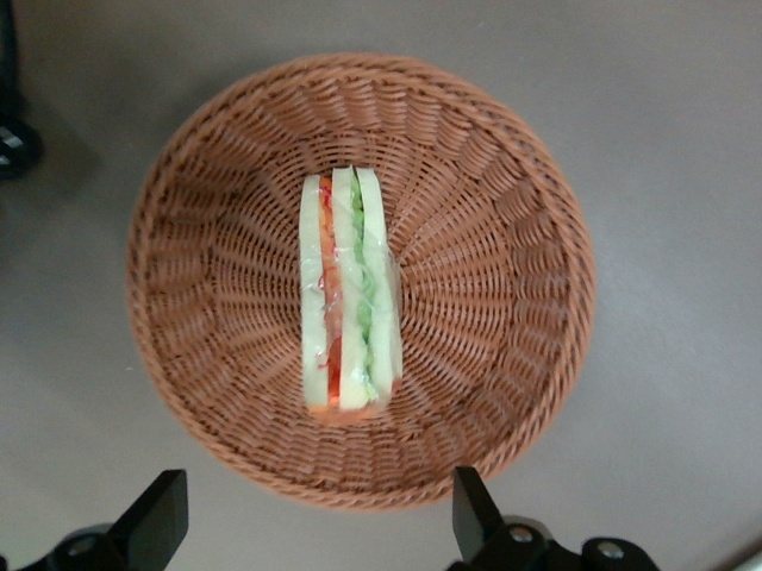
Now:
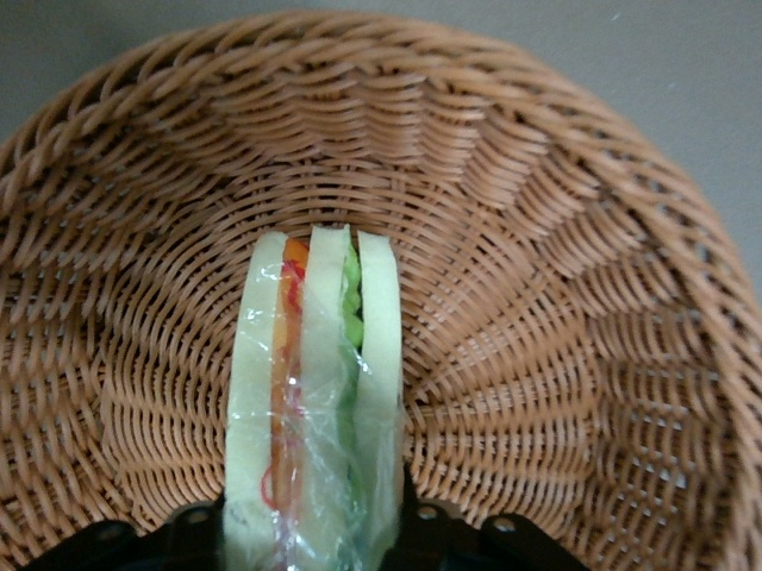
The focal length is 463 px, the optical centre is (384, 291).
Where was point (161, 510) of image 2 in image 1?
[260, 365]
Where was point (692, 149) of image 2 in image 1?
[541, 97]
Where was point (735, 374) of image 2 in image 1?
[561, 214]
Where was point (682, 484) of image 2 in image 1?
[554, 287]
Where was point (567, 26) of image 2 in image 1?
[455, 38]
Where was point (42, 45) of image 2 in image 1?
[159, 100]
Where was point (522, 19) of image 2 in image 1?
[428, 38]
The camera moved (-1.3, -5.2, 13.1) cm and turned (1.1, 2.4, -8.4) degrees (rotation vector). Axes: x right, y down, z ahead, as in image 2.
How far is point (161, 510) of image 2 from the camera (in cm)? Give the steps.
Same point in image 1: (260, 365)
Lens distortion: small
With the camera's turn undone = (260, 365) rotated by (-1.1, -2.4, 8.4) degrees = (228, 354)
Shift in y = 354 - 510 = -156 px
Pixels from centre = 354 - 291 = 63 px
Depth = (focal length * move down - pixels from centre * move ahead) / shift = (463 * (-5.2) - 63 * 13.1) / (-156) = (-2407.6 - 825.3) / (-156) = -3232.9 / (-156) = 20.7 cm
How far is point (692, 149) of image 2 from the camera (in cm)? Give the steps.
Same point in image 1: (541, 97)
Lens distortion: small
With the camera's turn undone = (541, 97) rotated by (-1.1, -2.4, 8.4) degrees = (544, 133)
Shift in x = 544 - 692 = -148 px
Pixels from centre = 544 - 384 = 160 px
Depth = (focal length * move right - pixels from centre * move ahead) / shift = (463 * (-1.3) - 160 * 13.1) / (-148) = (-601.9 - 2096) / (-148) = -2697.9 / (-148) = 18.2 cm
